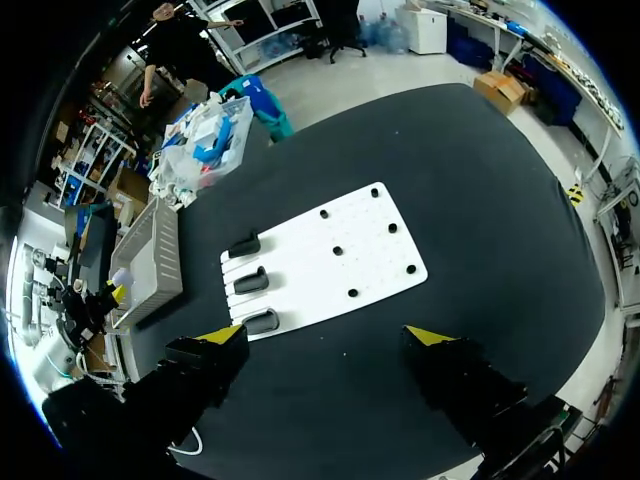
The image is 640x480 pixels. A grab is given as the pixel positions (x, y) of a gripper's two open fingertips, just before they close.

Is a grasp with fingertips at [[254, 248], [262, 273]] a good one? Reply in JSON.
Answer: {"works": false, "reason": "finger_hits_object"}

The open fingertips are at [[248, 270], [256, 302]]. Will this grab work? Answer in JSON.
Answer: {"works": true}

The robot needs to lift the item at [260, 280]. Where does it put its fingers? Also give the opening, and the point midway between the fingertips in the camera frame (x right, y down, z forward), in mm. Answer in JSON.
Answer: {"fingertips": [[254, 269], [261, 299]], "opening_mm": 48, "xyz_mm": [-101, 50, 304]}

